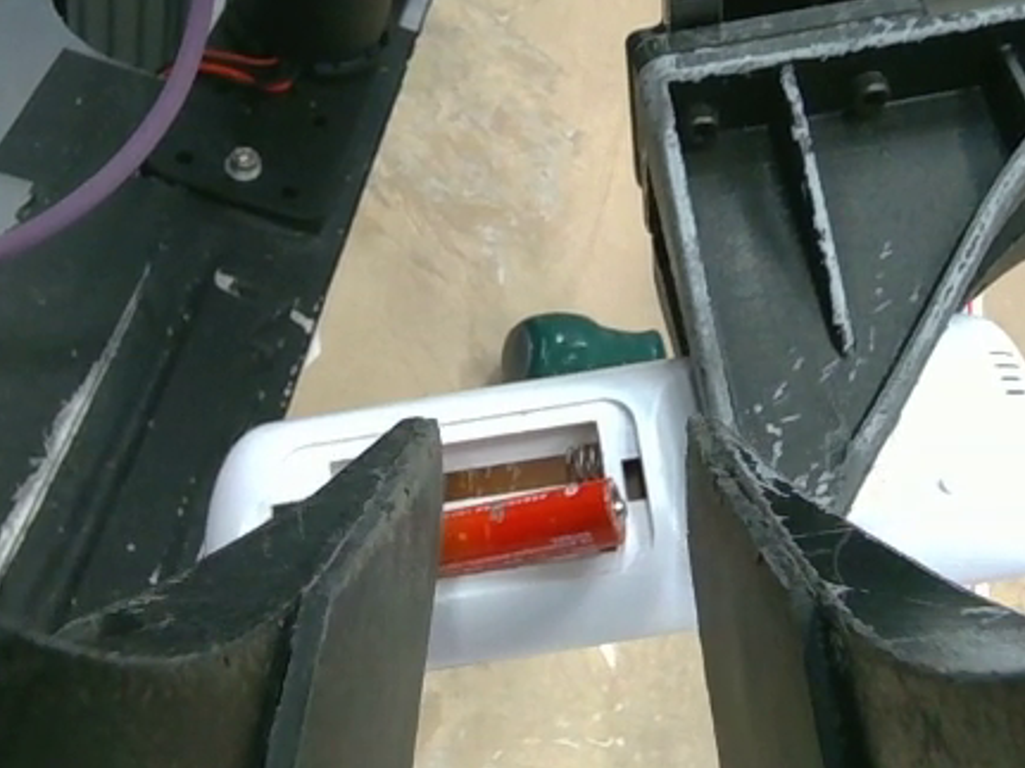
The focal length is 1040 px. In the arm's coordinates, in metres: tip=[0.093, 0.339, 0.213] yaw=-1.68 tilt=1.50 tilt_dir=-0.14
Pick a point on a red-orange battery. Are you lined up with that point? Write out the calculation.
Red-orange battery: pixel (555, 524)
Where the gripper would land if lowered straight down: (532, 490)
Gap right in the picture: about 0.004 m
Gap up in the picture: about -0.006 m
Picture right, in the arm's axes = (cos(yaw), sin(yaw)) = (cos(-1.68), sin(-1.68)) = (-0.109, -0.994)
Picture up, in the arm's axes = (-sin(yaw), cos(yaw)) = (0.994, -0.109)
Move = gap right * picture right + gap up * picture up = 0.004 * (-0.109, -0.994) + (-0.006) * (0.994, -0.109) = (-0.006, -0.003) m
New position = tip + move = (0.093, 0.339) + (-0.006, -0.003) = (0.087, 0.336) m
Length of the move = sqrt((-0.006)^2 + (-0.003)^2) = 0.007 m
Lined up (within 0.02 m)? 0.007 < 0.02, so yes
